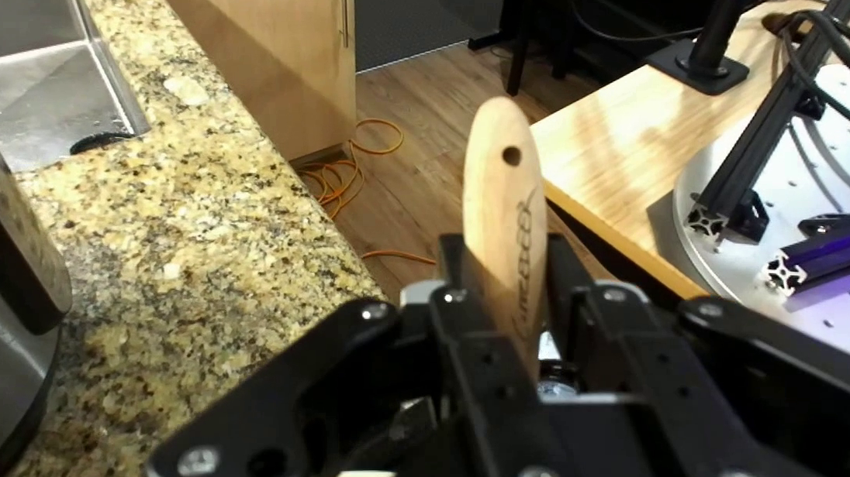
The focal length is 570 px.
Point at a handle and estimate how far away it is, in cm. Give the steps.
Pixel: (505, 222)
Edge pixels: (464, 238), (546, 238)
Span in pixels = 546 - 464 = 82 px
True span ≈ 2.1 cm
Depth = focal length · true span / span in pixels = 570 · 2.1 / 82 = 14.6 cm
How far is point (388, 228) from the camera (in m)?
1.647
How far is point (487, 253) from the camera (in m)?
0.149
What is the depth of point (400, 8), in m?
2.531
